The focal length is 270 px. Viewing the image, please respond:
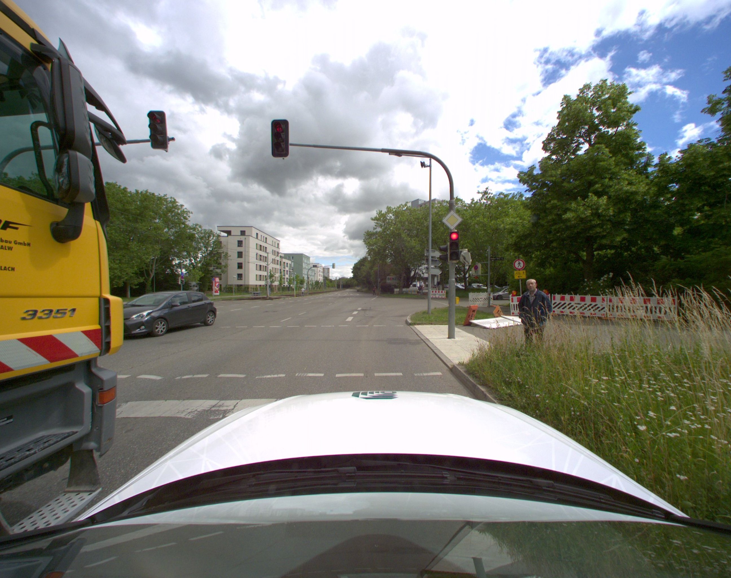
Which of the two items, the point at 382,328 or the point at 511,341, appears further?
the point at 382,328

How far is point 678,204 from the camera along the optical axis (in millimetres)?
11105

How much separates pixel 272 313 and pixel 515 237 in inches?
591

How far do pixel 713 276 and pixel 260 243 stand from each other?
83.0 meters

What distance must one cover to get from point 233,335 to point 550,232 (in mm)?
16028

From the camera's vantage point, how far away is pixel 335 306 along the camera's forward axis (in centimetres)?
2174

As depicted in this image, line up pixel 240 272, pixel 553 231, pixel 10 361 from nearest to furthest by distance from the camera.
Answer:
pixel 10 361 → pixel 553 231 → pixel 240 272

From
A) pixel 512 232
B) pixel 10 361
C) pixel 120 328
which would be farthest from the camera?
pixel 512 232

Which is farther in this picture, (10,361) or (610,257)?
(610,257)

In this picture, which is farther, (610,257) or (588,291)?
(610,257)

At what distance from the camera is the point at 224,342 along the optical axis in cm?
789

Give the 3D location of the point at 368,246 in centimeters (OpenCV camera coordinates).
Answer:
(-29, -622, 4196)

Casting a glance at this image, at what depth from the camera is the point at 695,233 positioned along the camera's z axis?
12.2 meters

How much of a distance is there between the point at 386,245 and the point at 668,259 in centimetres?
3439

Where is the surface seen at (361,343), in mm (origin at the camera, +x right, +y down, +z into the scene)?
(-266, 1549, 7606)

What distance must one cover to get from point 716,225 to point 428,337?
40.4 ft

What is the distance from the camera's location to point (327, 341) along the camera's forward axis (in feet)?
25.7

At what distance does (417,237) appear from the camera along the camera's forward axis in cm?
4510

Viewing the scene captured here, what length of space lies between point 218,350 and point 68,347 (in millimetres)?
5992

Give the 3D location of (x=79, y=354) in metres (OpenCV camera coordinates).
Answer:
(-1.59, 0.36, 1.50)

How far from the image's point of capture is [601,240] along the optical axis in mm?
12303

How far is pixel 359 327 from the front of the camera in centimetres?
1055

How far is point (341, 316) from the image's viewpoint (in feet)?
46.4
